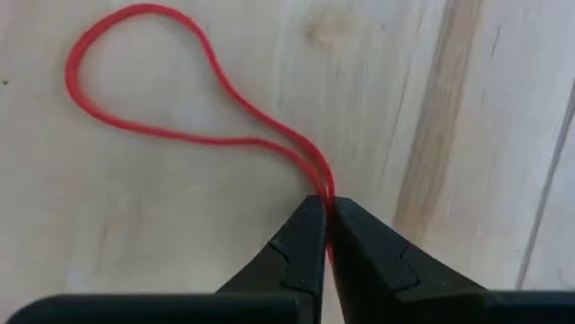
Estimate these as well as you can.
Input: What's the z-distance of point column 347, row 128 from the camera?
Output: Roughly 10.7 cm.
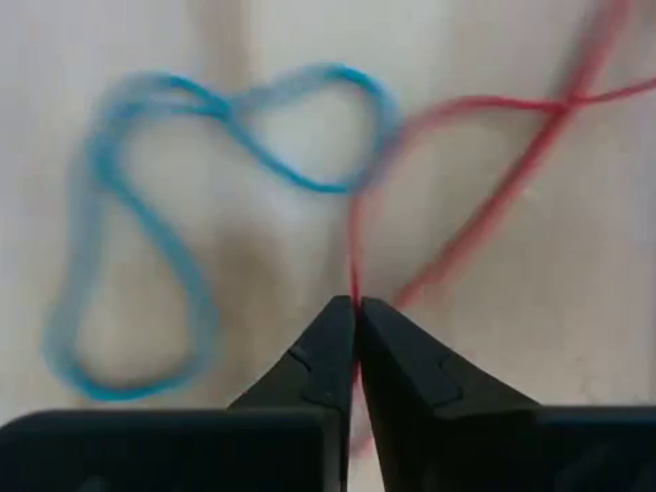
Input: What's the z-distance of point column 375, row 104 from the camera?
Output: Roughly 10.6 cm.
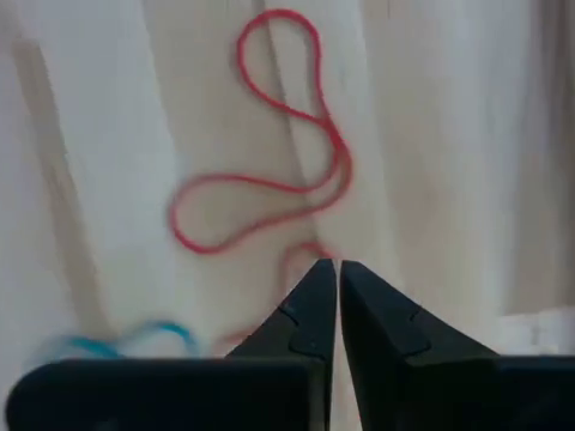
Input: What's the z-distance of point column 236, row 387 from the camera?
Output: Roughly 3.5 cm.
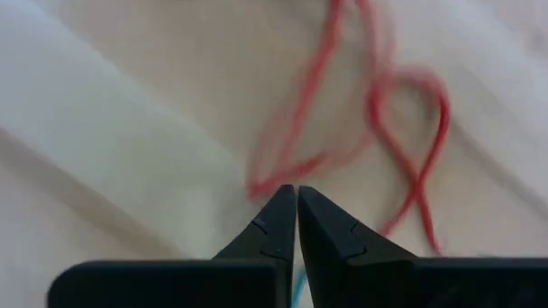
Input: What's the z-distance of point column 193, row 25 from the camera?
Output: Roughly 9.6 cm.
